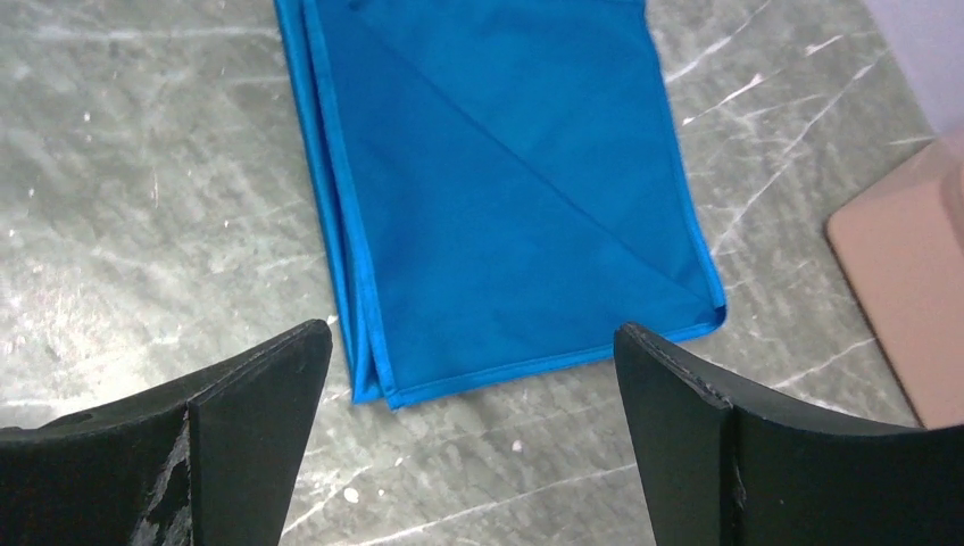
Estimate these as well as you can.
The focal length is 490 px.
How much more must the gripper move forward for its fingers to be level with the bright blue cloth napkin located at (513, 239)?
The approach-axis offset between the TCP and the bright blue cloth napkin located at (513, 239) is 12.7 cm.

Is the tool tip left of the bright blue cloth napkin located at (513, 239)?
Yes.

